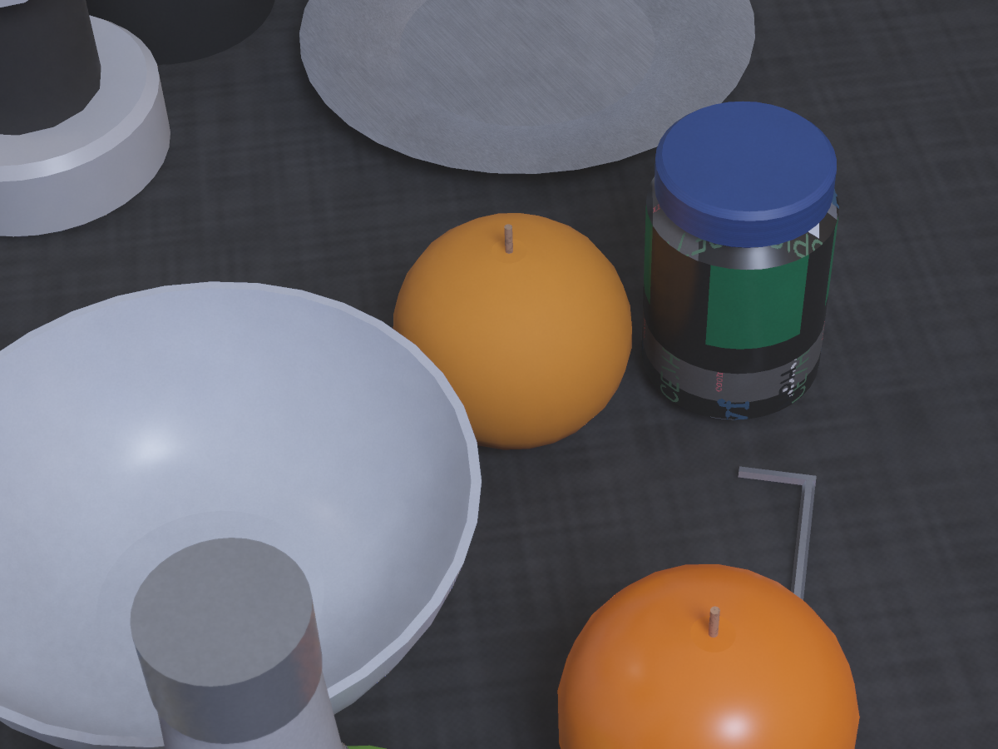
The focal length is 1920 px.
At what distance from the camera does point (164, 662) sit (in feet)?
1.018

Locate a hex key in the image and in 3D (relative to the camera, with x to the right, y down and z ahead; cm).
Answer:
[802,517], at (9.7, 4.6, 61.5)

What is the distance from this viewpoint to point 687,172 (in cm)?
59.1

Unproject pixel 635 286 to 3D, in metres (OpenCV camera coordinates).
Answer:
(0.049, -0.032, 0.693)

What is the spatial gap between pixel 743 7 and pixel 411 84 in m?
0.138

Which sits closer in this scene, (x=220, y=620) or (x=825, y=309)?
(x=220, y=620)

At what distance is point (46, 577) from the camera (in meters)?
0.601

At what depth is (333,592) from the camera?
599 mm

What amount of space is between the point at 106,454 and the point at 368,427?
8.7 centimetres

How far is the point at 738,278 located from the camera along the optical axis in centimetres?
59.3

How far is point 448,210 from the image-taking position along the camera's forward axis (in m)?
0.724

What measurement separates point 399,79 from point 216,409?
0.645 feet

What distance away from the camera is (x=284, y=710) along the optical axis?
31.8cm

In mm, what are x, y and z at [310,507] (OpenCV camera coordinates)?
(-61, 43, 621)

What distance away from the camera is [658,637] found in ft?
1.642

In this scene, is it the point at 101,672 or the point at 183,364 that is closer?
the point at 101,672

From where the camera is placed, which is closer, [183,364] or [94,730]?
[94,730]

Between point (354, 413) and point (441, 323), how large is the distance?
44mm
